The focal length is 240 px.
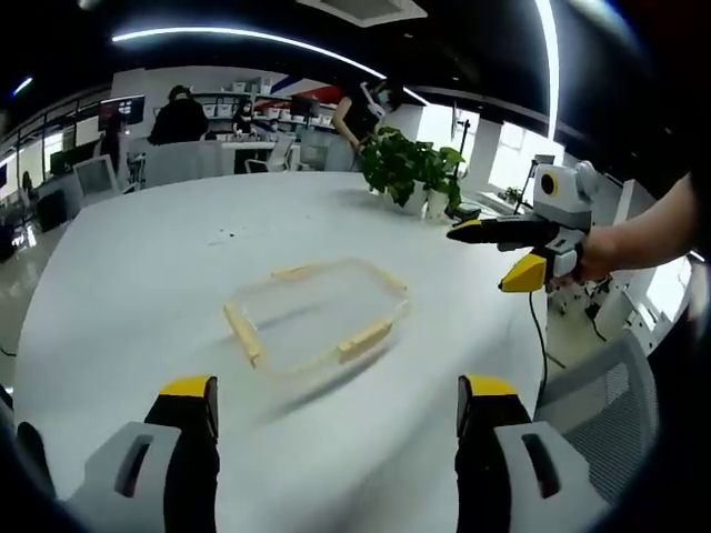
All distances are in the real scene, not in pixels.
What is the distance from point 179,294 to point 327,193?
0.654 metres

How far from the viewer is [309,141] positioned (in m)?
2.250

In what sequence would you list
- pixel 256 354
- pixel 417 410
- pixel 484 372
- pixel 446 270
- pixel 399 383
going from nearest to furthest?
1. pixel 256 354
2. pixel 417 410
3. pixel 399 383
4. pixel 484 372
5. pixel 446 270

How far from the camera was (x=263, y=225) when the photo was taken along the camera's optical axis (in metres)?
0.494

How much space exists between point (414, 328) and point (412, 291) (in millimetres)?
90

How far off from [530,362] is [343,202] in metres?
0.682

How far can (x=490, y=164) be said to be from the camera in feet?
15.092

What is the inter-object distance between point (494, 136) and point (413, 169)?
5825mm

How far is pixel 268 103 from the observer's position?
4479 mm

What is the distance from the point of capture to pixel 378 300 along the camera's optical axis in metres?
0.349

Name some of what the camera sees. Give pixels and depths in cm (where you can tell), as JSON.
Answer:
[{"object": "clear plastic food container", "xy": [317, 314]}, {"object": "white table", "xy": [133, 278]}, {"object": "chair", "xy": [606, 383]}, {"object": "potted green plant", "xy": [411, 167], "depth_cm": 65.2}]

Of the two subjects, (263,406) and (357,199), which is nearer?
(263,406)

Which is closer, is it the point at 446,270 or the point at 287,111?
the point at 446,270

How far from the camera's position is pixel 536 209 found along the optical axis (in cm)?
22.5

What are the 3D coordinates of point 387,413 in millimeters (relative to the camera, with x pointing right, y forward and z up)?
(37, 197, -140)

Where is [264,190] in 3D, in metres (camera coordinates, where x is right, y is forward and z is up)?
(-0.285, 0.737, 0.269)

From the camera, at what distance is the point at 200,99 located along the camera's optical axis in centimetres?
340.5

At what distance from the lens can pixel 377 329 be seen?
0.199 metres
